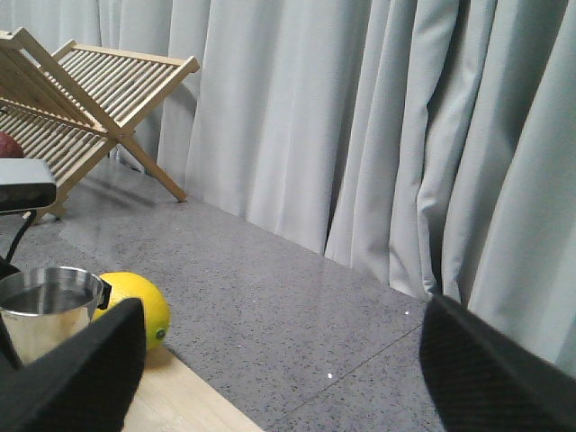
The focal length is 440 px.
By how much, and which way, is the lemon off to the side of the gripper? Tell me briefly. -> Close to 13.2 cm left.
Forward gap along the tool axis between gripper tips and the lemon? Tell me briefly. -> About 22.3 cm.
